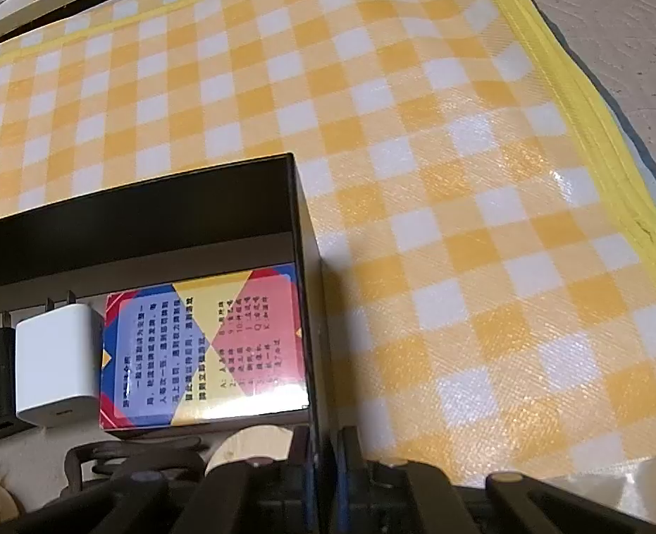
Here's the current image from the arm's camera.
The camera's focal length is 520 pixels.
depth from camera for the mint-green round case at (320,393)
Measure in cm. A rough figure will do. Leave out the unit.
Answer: Not found.
depth of the white charger
Measure in cm. A rough figure will do. Leave out the unit.
Answer: 19
how about the card pack, is it farther than 40 centimeters from the camera
Answer: No.
Under 40 centimeters from the camera, the black box at (87,235)?
Answer: Yes.
